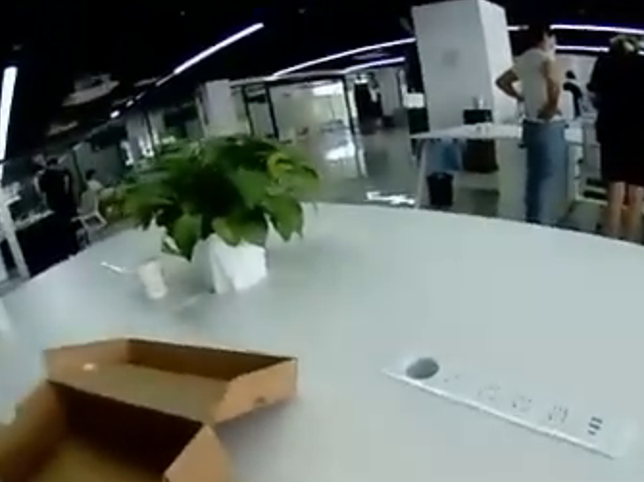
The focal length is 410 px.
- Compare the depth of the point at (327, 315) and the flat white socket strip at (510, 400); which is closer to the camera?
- The flat white socket strip at (510, 400).
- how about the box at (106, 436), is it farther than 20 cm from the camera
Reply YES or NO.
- YES.
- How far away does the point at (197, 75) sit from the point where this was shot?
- 599.1 cm.
